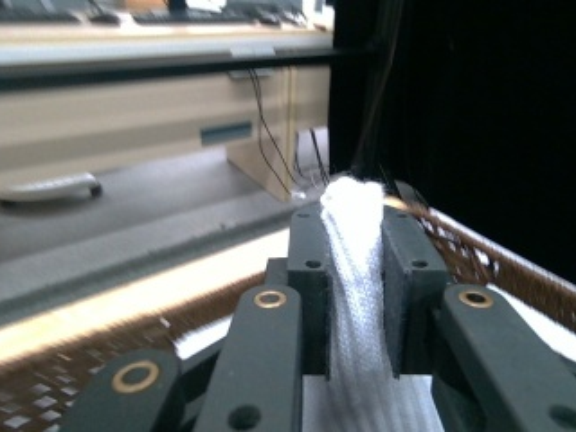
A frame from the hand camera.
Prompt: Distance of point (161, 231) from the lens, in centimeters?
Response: Estimated at 158.6 centimeters.

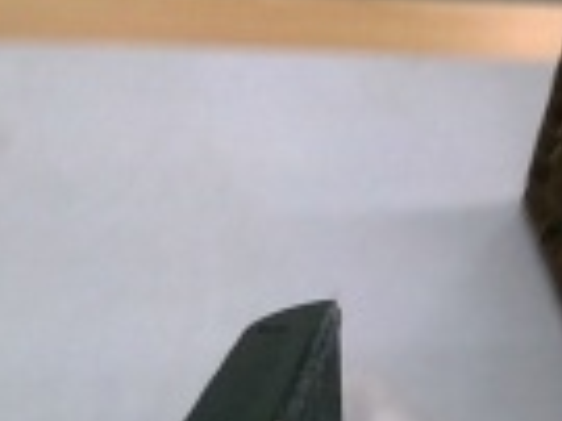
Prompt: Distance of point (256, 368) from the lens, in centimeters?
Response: Estimated at 8.9 centimeters.

